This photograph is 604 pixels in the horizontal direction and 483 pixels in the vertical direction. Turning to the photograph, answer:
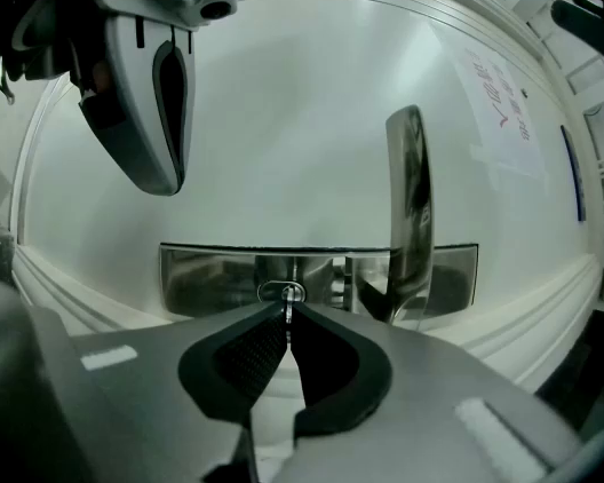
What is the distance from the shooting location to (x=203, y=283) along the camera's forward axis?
0.474 ft

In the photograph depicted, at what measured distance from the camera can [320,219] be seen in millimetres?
148

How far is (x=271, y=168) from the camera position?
0.477 feet

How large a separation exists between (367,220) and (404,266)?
6.9cm

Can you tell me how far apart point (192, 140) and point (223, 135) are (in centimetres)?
3.7

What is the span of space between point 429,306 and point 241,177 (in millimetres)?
219

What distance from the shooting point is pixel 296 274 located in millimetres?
140

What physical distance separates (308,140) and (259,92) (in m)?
0.081

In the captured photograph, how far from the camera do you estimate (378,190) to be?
14.5cm

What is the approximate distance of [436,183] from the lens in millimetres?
143

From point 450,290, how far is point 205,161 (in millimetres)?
279

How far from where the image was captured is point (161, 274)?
14.9 centimetres

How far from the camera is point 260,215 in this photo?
5.86 inches

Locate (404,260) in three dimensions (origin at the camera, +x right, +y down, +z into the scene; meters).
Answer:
(0.056, 0.011, 0.087)

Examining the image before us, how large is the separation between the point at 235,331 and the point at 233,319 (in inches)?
0.48

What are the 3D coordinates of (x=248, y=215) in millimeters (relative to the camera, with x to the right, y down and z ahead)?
(-48, -23, 149)

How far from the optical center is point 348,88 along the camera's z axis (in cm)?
13.7

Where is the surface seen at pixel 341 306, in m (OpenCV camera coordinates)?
(0.032, 0.053, 0.137)
